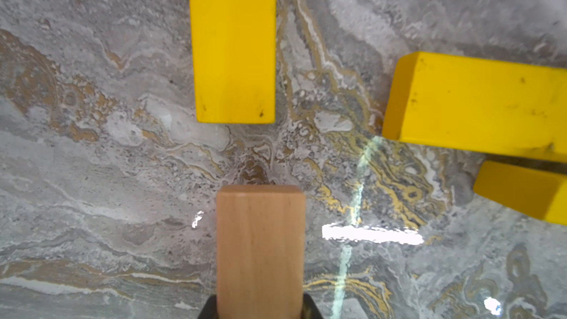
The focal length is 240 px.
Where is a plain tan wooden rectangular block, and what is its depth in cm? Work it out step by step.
Position in the image: (261, 212)
Endpoints: (217, 286), (302, 286)
Span in pixels = 302 - 217 = 85 px
Real span: about 2.8 cm
Distance from the camera = focal length * real span / span in pixels = 240 * 2.8 / 85 = 7.9 cm
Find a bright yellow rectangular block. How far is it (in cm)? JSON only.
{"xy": [502, 108], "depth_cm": 8.4}
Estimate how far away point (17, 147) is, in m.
0.112
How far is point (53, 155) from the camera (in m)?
0.112
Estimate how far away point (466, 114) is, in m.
0.085
